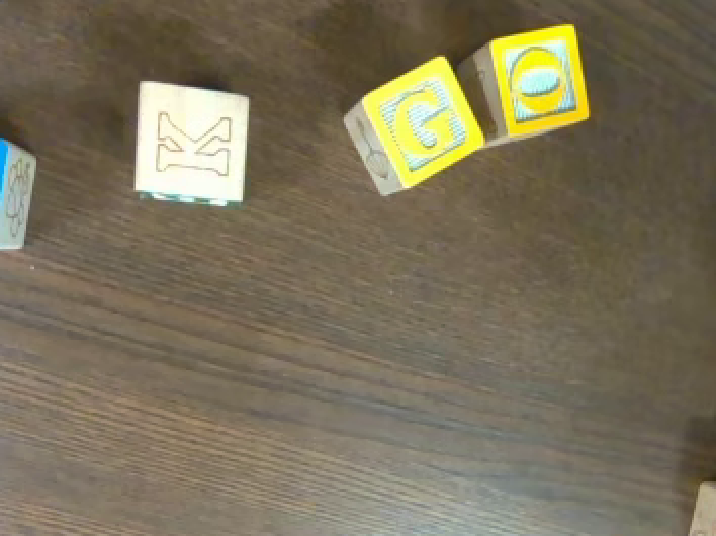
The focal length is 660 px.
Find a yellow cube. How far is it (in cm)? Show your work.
Position in the image: (522, 75)
Endpoints: (512, 35), (537, 133)
Apparent size = √((537 − 512)² + (133 − 35)²) = 101 px
Real size ≈ 3.1 cm
Distance from the camera = focal length × real size / apparent size = 660 × 3.1 / 101 = 20.3 cm
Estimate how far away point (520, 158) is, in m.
0.243
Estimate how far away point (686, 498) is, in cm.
28.3
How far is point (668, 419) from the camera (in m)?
0.274
